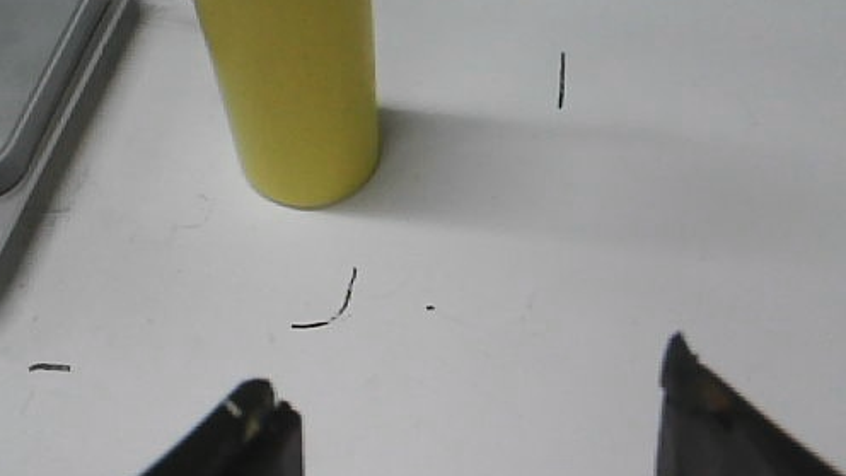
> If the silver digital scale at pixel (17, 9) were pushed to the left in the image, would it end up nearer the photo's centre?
No.
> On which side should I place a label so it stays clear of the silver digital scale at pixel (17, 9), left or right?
Right.
